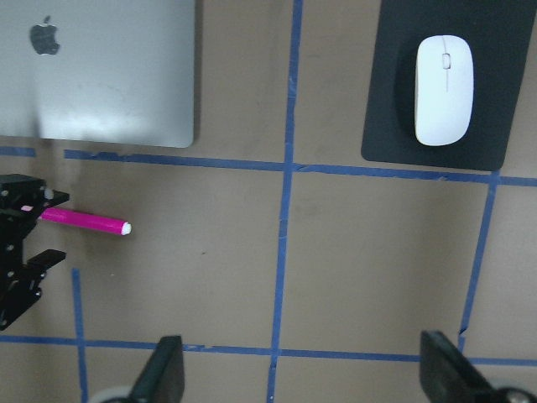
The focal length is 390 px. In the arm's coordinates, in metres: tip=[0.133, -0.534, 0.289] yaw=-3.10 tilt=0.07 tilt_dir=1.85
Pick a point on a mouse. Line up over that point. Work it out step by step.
Mouse: pixel (445, 62)
Where the gripper would land: (276, 204)
Offset right in the image ≈ 0.173 m
Offset up in the image ≈ 0.148 m
Image right, in the arm's axes = (cos(yaw), sin(yaw)) = (cos(-3.10), sin(-3.10)) = (-0.999, -0.042)
Image up, in the arm's axes = (-sin(yaw), cos(yaw)) = (0.042, -0.999)
Move = offset right * image right + offset up * image up = 0.173 * (-0.999, -0.042) + 0.148 * (0.042, -0.999) = (-0.167, -0.155) m
Target = tip + move = (0.133, -0.534) + (-0.167, -0.155) = (-0.034, -0.689) m
Length of the move = sqrt((-0.167)^2 + (-0.155)^2) = 0.228 m
Already lined up (within 0.02 m)? 0.228 >= 0.02, so no
